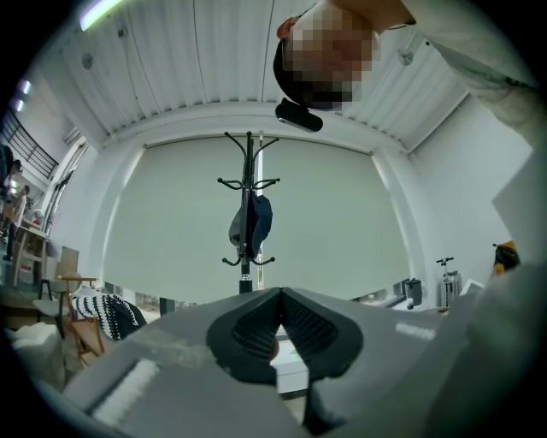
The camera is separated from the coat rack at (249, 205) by 52.2 cm.
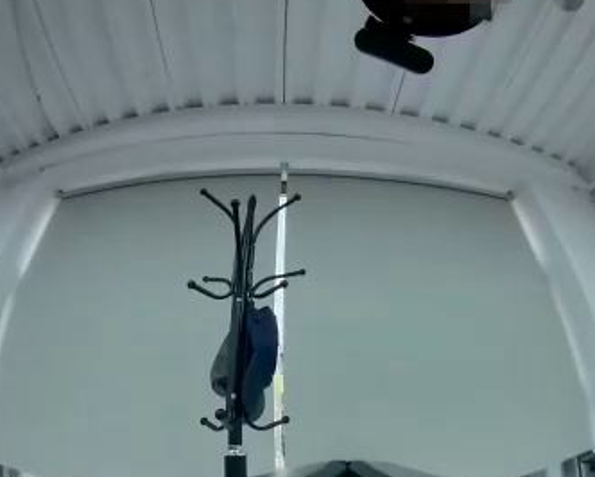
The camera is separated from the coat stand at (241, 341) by 59.8 cm.
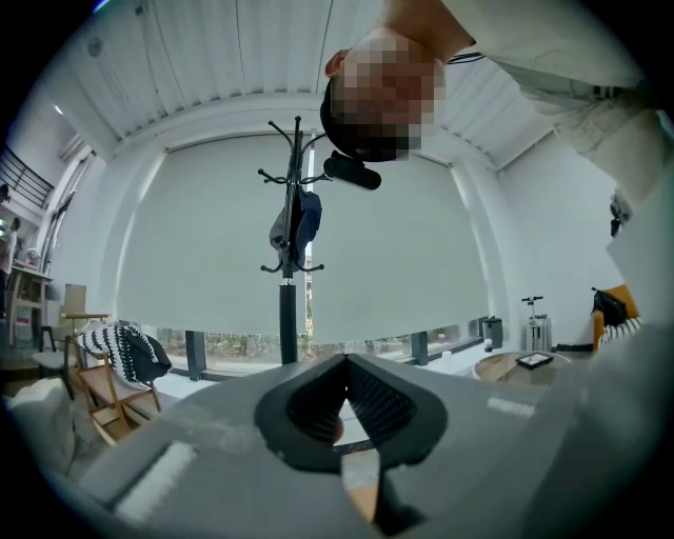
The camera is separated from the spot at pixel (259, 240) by 98.6 cm.
